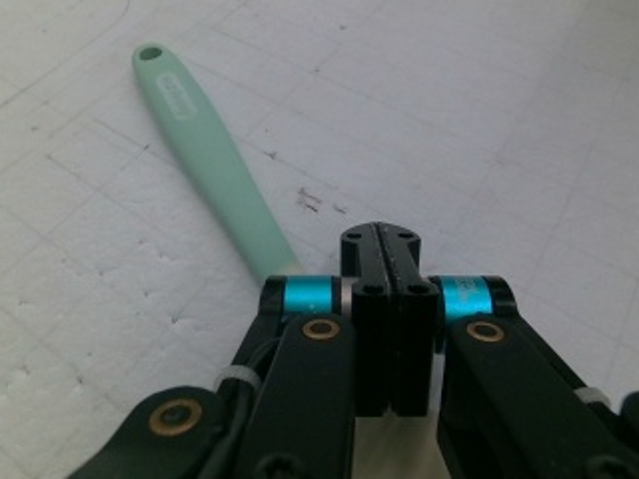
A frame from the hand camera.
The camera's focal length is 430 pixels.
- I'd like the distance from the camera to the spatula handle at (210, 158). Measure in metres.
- 0.130 metres
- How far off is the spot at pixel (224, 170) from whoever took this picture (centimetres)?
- 12.8 centimetres
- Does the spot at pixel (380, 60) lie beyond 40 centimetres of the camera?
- no
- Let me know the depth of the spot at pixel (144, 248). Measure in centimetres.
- 11.9 centimetres
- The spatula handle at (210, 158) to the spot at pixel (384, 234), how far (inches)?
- 2.5 inches
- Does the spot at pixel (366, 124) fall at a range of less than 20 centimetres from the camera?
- yes
